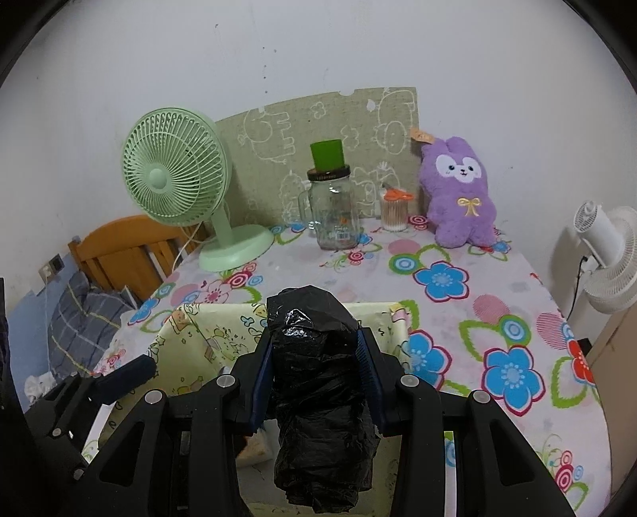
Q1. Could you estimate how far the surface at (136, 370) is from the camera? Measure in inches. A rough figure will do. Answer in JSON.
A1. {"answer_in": 5}

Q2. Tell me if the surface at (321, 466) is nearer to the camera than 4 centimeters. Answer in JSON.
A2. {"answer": false}

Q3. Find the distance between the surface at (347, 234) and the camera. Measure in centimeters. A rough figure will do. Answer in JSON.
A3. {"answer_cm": 40}

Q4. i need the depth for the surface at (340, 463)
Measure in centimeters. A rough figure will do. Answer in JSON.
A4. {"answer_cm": 7}

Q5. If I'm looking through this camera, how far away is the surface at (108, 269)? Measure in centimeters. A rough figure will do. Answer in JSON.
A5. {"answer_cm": 78}

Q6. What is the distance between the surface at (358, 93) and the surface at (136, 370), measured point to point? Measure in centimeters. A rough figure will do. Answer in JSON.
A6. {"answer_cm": 53}

